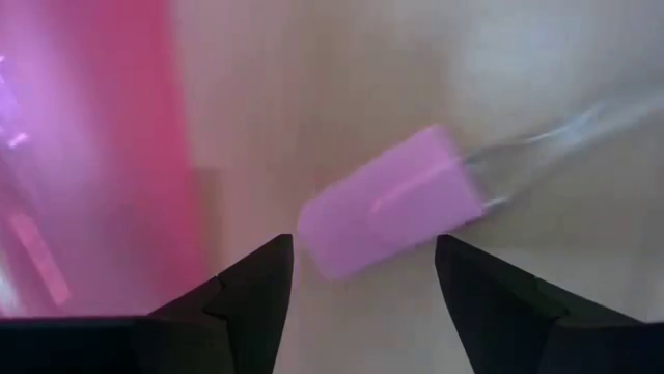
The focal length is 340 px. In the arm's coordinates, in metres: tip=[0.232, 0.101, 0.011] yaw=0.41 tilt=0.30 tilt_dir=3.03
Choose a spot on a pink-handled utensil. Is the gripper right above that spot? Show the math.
Pink-handled utensil: at (389, 203)
Where the gripper would land: (369, 242)
Error right in the image ≈ 0.006 m
Error up in the image ≈ 0.015 m
Image right, in the arm's axes = (cos(yaw), sin(yaw)) = (cos(0.41), sin(0.41)) = (0.917, 0.399)
Image up, in the arm's axes = (-sin(yaw), cos(yaw)) = (-0.399, 0.917)
Move = error right × image right + error up × image up = 0.006 × (0.917, 0.399) + 0.015 × (-0.399, 0.917) = (0.000, 0.016) m
New position = tip + move = (0.232, 0.101) + (0.000, 0.016) = (0.232, 0.117) m
Distance to move = √(0.000² + 0.016²) = 0.016 m
Lined up (within 0.02 m)? 0.016 < 0.02, so yes
